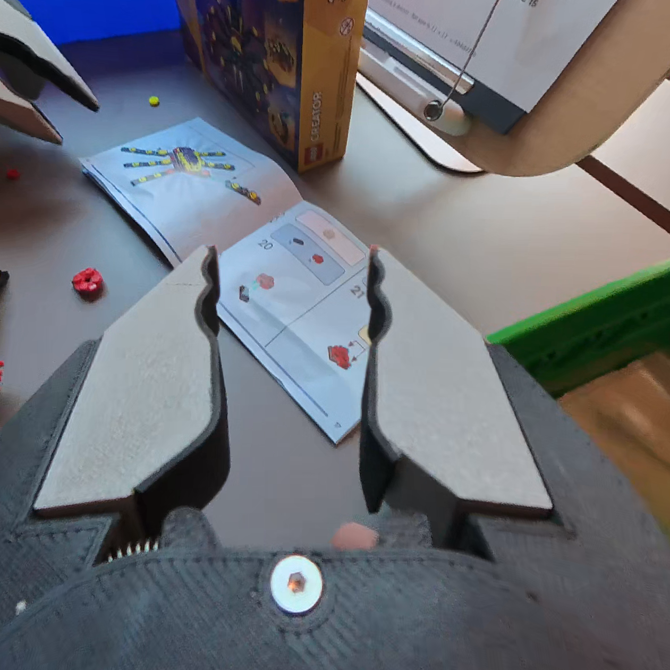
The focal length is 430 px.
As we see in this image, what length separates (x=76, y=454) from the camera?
0.07m

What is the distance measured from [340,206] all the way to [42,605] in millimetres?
279

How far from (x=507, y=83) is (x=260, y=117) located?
171mm

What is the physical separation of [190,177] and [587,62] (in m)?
0.23

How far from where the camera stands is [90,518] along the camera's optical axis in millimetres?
61

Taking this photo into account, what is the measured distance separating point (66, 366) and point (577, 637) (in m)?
0.09

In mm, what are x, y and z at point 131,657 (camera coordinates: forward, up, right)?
(46, -33, -21)

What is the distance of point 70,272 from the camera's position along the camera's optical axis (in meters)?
0.25

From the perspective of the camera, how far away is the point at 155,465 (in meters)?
0.07

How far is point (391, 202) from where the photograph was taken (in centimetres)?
30.3

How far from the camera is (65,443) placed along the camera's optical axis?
68 mm

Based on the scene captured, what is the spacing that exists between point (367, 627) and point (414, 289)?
78mm

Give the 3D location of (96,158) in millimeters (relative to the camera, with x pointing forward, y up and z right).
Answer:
(284, 129, -174)

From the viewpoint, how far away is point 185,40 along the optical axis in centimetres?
35.3

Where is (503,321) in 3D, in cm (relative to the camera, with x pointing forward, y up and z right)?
(26.5, 1.1, 9.8)

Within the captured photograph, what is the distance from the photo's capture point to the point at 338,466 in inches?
8.49

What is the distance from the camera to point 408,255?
282 mm
